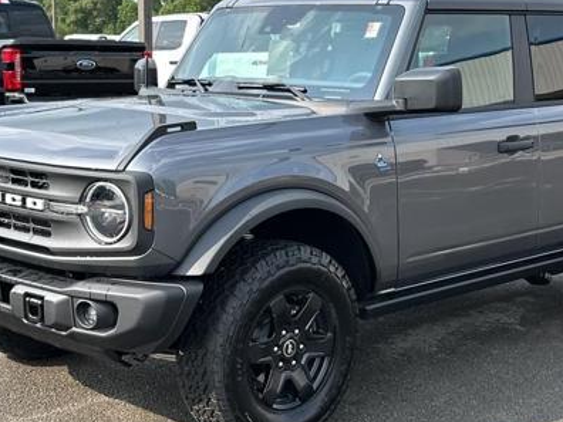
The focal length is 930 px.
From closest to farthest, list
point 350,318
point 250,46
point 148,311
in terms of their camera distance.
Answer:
point 148,311
point 350,318
point 250,46

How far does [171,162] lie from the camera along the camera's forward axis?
11.3ft

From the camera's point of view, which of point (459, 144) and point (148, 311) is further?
point (459, 144)

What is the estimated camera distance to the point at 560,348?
520cm

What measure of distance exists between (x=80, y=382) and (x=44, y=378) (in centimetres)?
19

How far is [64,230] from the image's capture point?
353 centimetres

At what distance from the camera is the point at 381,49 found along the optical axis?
14.5 ft

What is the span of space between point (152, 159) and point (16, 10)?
11371mm

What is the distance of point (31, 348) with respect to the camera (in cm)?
486

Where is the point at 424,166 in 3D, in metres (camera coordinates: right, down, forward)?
(0.66, -0.20, 4.29)

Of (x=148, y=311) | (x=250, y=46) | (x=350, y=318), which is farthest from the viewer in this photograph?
(x=250, y=46)

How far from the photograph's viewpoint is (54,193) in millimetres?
3522

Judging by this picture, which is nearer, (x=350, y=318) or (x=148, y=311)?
(x=148, y=311)

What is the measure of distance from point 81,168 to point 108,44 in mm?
7917

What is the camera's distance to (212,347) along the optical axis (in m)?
3.57

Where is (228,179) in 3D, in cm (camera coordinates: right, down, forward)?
(-21, -12, 360)

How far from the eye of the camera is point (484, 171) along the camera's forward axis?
459 cm

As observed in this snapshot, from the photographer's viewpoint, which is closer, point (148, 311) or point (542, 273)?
point (148, 311)

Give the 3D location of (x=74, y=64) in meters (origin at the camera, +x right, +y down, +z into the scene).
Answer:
(-2.41, -1.71, 10.83)

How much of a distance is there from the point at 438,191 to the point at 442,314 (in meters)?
1.70

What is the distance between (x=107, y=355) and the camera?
359 centimetres

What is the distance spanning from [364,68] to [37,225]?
1.71 m

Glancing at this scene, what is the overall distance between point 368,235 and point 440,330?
1.66 meters
